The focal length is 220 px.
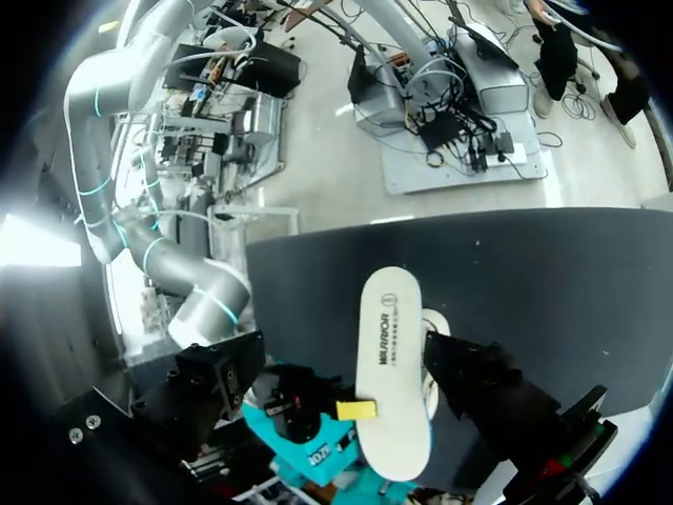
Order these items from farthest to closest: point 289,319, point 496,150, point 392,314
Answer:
point 496,150 → point 289,319 → point 392,314

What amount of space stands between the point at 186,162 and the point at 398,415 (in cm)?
406.5

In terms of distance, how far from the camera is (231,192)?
7.938ft

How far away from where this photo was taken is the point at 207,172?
247.3 centimetres

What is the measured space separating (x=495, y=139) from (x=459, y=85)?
0.274 metres

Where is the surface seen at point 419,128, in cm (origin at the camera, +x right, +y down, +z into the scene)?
(35.5, -60.7, 86.9)

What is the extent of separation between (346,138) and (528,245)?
4.372 ft

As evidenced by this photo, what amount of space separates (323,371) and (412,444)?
1.271 ft

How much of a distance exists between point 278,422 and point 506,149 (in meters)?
1.059

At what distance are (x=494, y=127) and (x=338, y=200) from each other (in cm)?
101.1

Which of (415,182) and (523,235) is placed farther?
(415,182)

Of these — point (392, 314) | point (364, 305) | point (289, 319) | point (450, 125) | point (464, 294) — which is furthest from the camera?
point (450, 125)

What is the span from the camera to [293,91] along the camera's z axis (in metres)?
1.605

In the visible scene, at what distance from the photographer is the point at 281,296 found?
58.9cm

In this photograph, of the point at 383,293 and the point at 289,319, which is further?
the point at 289,319

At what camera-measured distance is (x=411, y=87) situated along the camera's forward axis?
65.0 cm

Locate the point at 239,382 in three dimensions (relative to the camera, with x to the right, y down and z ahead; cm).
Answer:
(-4.3, 5.1, 7.4)

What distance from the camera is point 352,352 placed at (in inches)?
17.35

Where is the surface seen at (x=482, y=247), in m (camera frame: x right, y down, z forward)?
(0.194, -0.015, 0.267)

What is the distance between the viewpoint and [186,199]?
3.531 meters

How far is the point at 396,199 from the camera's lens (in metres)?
1.123

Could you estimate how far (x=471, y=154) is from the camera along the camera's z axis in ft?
2.433

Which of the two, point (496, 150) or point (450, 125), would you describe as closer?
point (496, 150)
